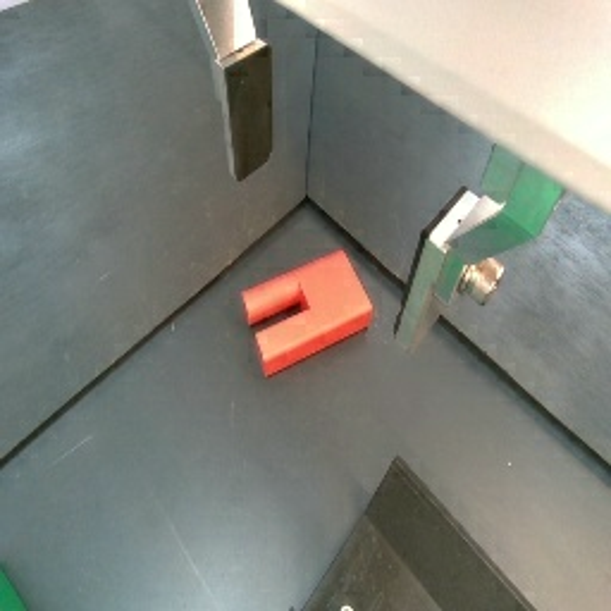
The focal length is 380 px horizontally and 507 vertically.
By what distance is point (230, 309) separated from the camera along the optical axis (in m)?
0.351

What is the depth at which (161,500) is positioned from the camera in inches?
10.70

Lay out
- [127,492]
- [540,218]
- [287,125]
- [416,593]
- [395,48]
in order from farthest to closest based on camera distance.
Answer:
[287,125], [127,492], [416,593], [540,218], [395,48]

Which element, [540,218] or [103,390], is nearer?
[540,218]

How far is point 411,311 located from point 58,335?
0.280 metres

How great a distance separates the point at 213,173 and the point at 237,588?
26.1cm

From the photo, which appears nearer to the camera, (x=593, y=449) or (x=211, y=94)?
(x=593, y=449)

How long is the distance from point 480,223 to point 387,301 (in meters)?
0.257

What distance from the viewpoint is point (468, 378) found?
1.046 ft

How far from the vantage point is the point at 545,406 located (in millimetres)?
295

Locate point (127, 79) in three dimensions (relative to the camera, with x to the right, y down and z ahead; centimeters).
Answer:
(-14.3, -14.3, 31.0)

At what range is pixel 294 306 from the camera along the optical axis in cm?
35.1

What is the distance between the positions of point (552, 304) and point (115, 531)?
1.162 feet

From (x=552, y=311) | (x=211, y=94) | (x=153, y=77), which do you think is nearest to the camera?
(x=552, y=311)

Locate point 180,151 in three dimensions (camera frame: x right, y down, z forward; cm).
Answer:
(-10.6, -10.6, 33.5)

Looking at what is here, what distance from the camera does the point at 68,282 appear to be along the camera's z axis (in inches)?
11.61

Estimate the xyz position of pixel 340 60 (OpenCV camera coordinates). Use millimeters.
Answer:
(44, -194, 390)

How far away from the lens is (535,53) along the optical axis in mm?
58

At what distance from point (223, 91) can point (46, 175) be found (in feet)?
0.676

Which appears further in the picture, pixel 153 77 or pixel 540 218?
pixel 153 77

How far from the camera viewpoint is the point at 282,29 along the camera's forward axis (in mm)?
384

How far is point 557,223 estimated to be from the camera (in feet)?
0.965
